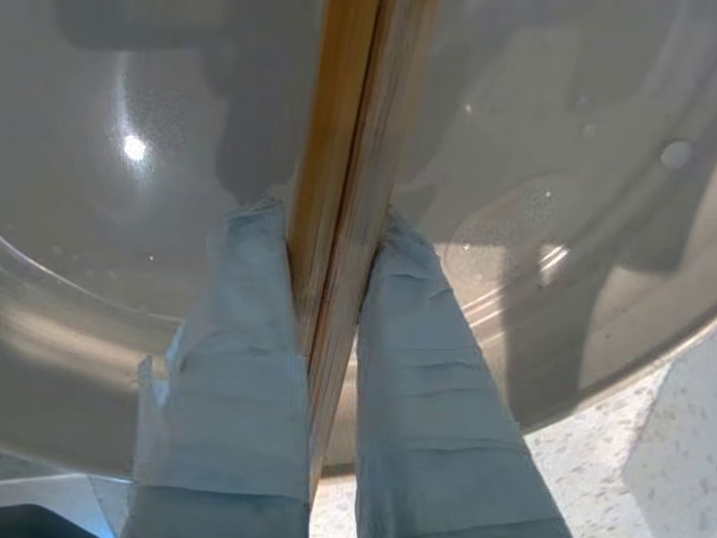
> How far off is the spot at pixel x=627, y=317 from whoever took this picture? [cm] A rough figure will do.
about 16 cm
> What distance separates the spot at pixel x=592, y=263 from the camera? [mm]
about 167 mm
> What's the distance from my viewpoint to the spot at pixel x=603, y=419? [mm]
about 223 mm
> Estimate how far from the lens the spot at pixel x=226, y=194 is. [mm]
about 149 mm
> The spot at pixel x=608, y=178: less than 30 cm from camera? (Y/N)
Y
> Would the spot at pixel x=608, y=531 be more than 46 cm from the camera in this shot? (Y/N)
N
